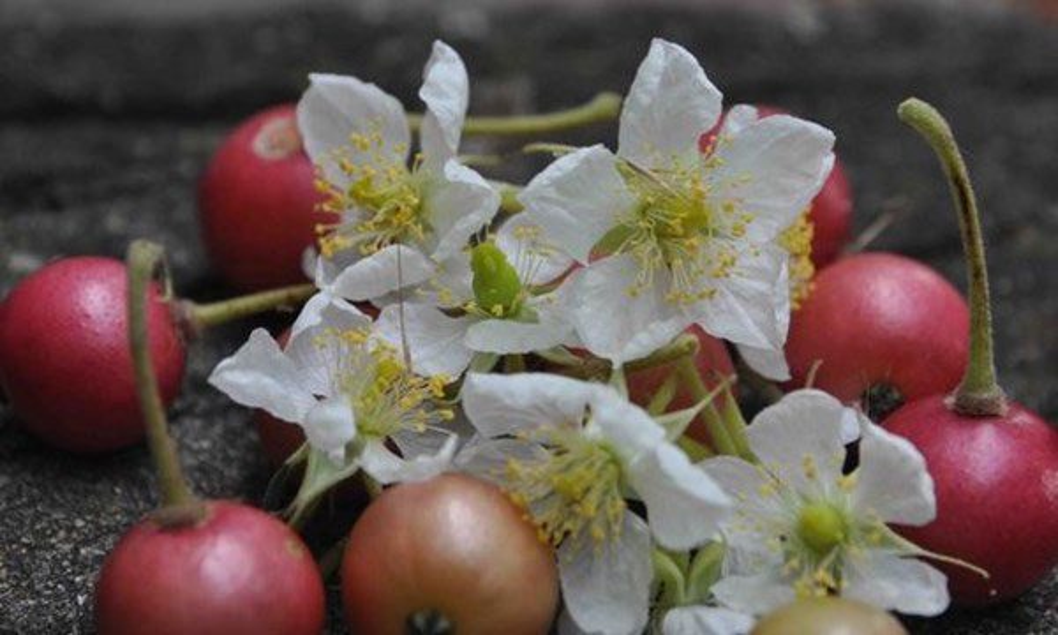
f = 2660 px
- the white blossom with yellow stamens at x=681, y=216 width, estimated: 1.7 centimeters
- true distance the white petal at x=524, y=401 to the flower center at x=372, y=198: 2.5 centimeters
- the white petal at x=524, y=401 camera distance: 15.1 centimeters
- the red fruit at x=260, y=203 width: 1.3 centimeters
- nearer item, the red fruit at x=260, y=203 vs the white blossom with yellow stamens at x=681, y=216: the white blossom with yellow stamens
